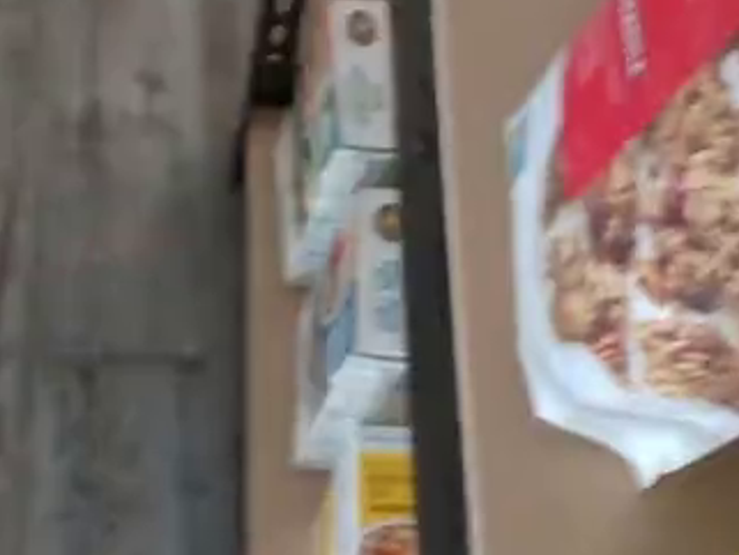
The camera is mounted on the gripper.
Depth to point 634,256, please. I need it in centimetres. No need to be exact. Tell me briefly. 32 centimetres, roughly.
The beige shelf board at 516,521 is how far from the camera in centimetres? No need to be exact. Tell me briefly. About 35 centimetres.
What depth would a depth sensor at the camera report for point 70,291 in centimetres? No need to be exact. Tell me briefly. Roughly 117 centimetres from the viewpoint.
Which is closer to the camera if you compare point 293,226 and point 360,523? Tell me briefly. Should be point 360,523.
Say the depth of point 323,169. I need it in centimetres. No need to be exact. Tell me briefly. Somewhere near 96 centimetres.
